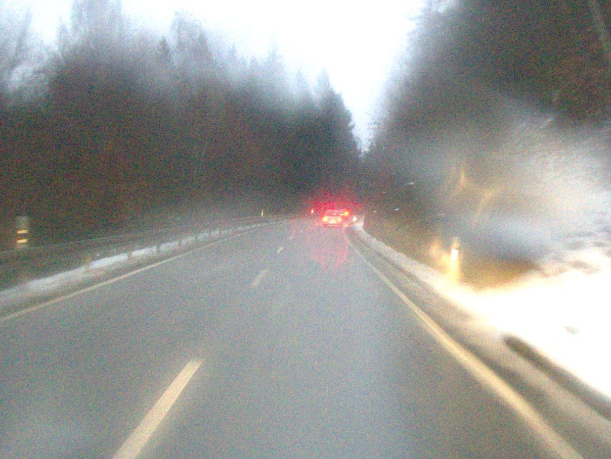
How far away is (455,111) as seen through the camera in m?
43.8

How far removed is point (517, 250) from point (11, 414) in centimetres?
964

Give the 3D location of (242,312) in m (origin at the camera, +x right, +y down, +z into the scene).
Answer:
(-0.92, 1.17, 11.93)

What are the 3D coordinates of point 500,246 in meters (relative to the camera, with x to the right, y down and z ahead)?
(3.41, 0.29, 13.83)

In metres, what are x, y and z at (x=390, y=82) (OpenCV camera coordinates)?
(6.11, -10.05, 56.79)

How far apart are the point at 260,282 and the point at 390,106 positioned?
134 ft

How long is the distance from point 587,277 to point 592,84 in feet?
25.9

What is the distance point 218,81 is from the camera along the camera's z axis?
6423 cm

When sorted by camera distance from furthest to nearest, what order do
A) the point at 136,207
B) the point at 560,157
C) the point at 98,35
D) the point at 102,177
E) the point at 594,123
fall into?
the point at 98,35 > the point at 136,207 > the point at 102,177 > the point at 560,157 > the point at 594,123

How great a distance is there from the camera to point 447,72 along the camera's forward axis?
44091mm

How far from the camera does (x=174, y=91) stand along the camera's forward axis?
1916 inches

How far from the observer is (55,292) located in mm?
13987

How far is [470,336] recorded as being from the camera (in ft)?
33.5

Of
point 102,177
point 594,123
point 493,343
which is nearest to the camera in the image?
point 493,343

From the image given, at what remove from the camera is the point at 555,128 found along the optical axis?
27.5 m

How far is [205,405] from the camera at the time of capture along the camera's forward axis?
657 cm

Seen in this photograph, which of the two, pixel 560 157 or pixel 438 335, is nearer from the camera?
pixel 438 335

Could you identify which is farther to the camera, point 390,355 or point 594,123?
point 594,123

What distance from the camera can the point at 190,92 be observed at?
55.6 m

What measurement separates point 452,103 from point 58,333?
34076 mm

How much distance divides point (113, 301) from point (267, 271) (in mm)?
7333

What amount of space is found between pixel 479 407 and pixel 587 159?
16.2m

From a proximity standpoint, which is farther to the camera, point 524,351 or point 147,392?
point 524,351
